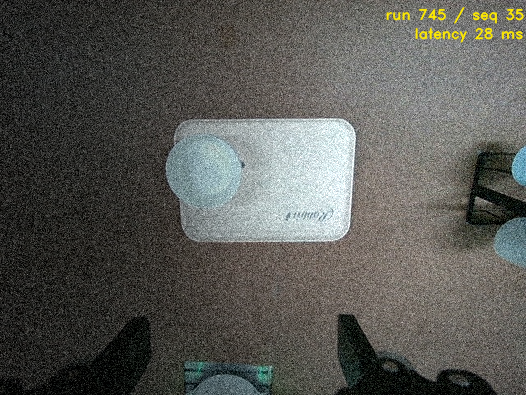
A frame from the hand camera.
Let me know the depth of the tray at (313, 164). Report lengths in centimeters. 55.7 cm
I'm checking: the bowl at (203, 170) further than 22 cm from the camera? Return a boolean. True
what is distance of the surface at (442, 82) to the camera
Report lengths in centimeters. 51.8 cm
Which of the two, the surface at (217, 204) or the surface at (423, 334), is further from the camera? The surface at (423, 334)
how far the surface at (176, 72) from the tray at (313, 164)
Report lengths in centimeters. 27.3 cm
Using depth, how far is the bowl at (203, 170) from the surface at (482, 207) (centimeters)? 50.7 cm
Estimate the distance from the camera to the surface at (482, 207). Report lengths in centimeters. 57.5 cm
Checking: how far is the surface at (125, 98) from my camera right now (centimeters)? 53.0 cm
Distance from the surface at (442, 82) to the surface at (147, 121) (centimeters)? 49.5 cm
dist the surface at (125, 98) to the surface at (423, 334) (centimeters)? 73.0 cm
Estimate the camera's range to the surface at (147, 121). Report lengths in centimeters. 54.0 cm
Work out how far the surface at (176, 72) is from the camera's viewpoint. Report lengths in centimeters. 51.8 cm
